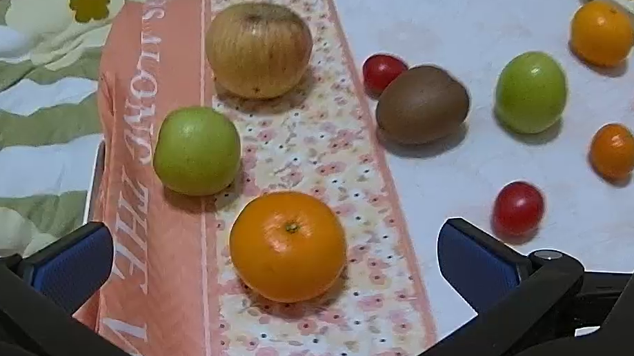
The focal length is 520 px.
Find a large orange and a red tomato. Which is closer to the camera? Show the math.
Large orange: pixel (288, 246), depth ≈ 23.7 cm
Red tomato: pixel (385, 74), depth ≈ 35.2 cm
Depths: 23.7 < 35.2
Closer to the camera: large orange
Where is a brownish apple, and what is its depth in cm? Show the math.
Position in the image: (259, 51)
Opposite edges: (205, 50), (312, 50)
Apparent span = 312 - 205 = 107 px
Actual span ≈ 7.0 cm
Distance from the camera = focal length × actual span / apparent span = 520 × 7.0 / 107 = 34.0 cm
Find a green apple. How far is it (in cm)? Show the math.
Position in the image: (196, 151)
Opposite edges: (196, 105), (196, 197)
Apparent span = 197 - 105 = 92 px
Actual span ≈ 5.2 cm
Distance from the camera = focal length × actual span / apparent span = 520 × 5.2 / 92 = 29.4 cm
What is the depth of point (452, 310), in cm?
24.6
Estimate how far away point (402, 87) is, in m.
0.32
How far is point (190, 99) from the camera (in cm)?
36.9
